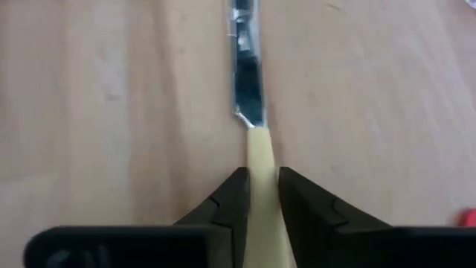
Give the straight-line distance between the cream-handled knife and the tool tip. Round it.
3 cm
